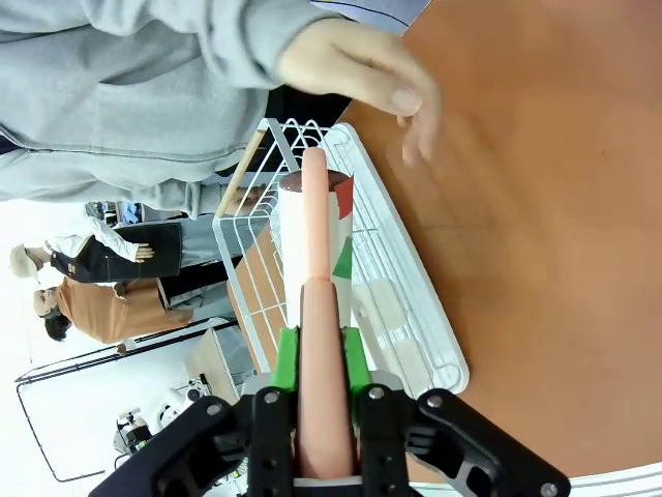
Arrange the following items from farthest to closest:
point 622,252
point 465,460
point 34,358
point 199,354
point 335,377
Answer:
1. point 34,358
2. point 199,354
3. point 622,252
4. point 335,377
5. point 465,460

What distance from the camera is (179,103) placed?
45.8cm

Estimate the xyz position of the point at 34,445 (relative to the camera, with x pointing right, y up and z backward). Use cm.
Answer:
(-274.7, -176.0, -233.1)

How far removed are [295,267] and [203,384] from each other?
2.42 metres

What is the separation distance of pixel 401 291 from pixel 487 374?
166mm

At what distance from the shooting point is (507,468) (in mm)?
90

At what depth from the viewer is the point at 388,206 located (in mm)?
509

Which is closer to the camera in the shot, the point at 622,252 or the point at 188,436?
the point at 188,436

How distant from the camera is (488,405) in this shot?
433 mm

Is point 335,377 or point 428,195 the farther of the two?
point 428,195

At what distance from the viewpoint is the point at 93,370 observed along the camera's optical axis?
9.684 ft

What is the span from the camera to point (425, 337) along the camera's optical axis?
0.49 metres

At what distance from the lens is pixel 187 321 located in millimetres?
2460

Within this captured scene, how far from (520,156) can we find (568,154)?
0.182 ft

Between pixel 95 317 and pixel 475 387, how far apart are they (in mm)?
2223

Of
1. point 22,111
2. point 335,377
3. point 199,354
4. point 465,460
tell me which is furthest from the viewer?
point 199,354

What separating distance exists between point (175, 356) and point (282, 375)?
3.67m

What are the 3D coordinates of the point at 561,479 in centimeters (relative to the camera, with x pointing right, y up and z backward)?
(6.8, -6.6, -8.1)

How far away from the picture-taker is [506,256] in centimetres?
38.8

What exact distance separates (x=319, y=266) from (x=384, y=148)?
1.199 ft

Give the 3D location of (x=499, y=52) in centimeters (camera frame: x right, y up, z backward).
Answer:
(18.3, 22.2, -34.0)

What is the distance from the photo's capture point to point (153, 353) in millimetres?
3279

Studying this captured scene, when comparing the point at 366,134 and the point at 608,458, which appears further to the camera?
the point at 366,134
